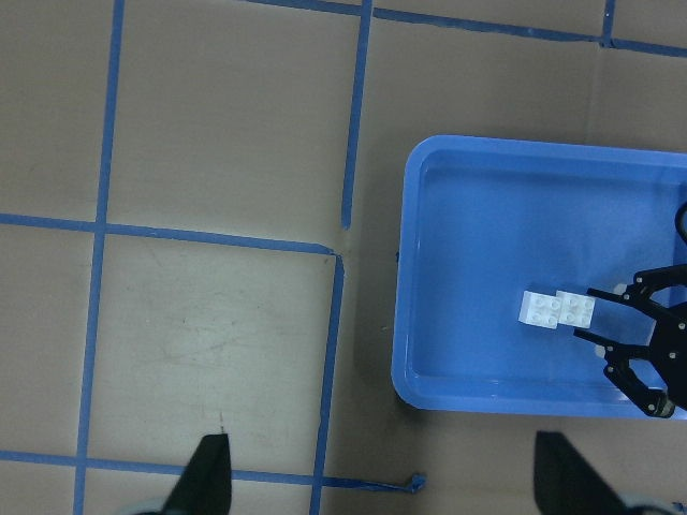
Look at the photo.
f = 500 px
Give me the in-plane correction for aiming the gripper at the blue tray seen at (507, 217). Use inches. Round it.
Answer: right: 6 inches; up: 2 inches
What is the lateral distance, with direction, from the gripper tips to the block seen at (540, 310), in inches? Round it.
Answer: right: 7 inches
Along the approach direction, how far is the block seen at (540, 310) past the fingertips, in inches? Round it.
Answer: 13 inches
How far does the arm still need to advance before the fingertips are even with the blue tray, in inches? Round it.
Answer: 14 inches
